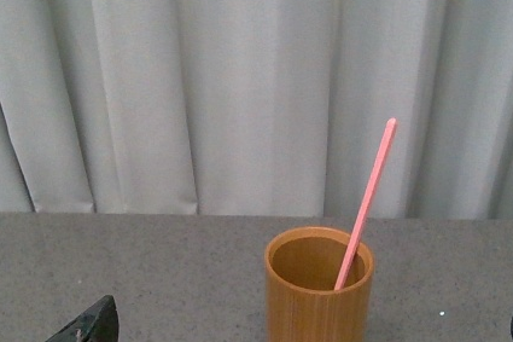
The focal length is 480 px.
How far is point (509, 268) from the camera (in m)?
0.554
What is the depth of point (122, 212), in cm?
66.1
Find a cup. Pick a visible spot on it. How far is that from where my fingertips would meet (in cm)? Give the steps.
Where the fingertips would meet: at (303, 308), depth ~ 10.0 cm
Cup: at (318, 322), depth ~ 34.5 cm
Forward = object depth - fingertip depth = 34.5 - 10.0 = 24.5 cm
Right of the fingertips ~ 3.0 cm
Down from the fingertips ~ 6.5 cm
Distance = sqrt(forward**2 + right**2 + down**2) = sqrt(24.5**2 + 3.0**2 + 6.5**2) = 25.5 cm
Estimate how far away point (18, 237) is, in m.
0.607
